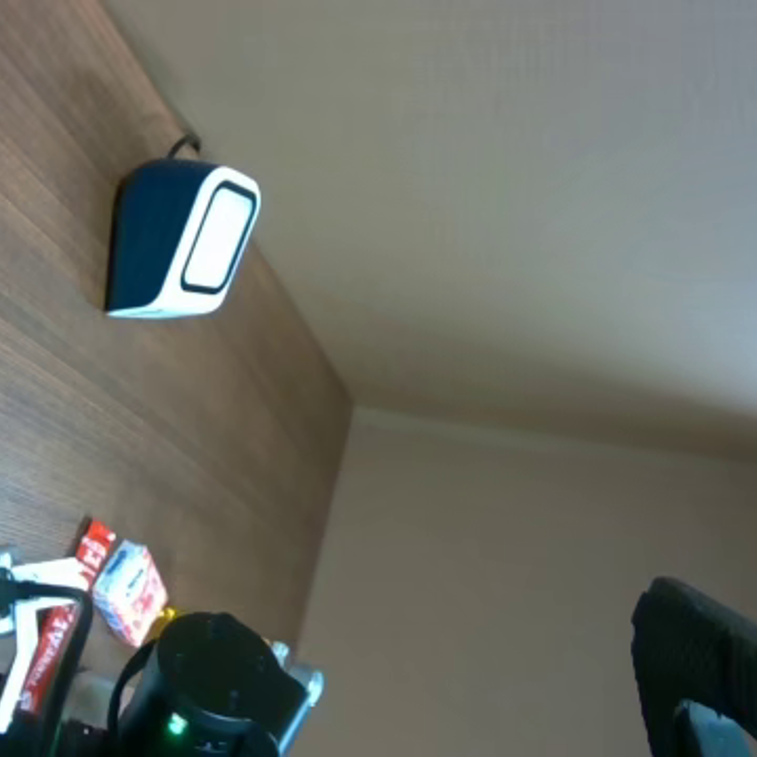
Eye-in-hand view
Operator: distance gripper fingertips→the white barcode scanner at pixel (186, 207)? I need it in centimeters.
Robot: 40.4
